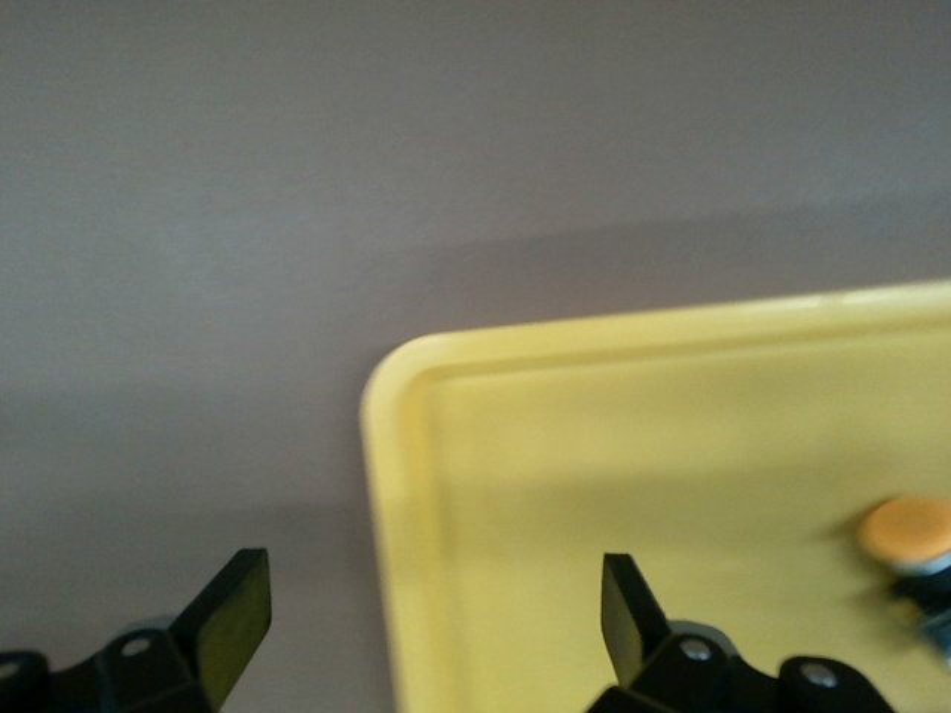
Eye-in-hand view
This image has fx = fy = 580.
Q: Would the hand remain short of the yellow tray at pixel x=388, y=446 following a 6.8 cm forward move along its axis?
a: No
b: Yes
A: b
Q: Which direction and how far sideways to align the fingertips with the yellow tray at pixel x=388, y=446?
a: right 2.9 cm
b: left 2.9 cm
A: b
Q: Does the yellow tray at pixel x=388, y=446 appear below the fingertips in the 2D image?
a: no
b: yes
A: a
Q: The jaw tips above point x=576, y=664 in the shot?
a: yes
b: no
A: a
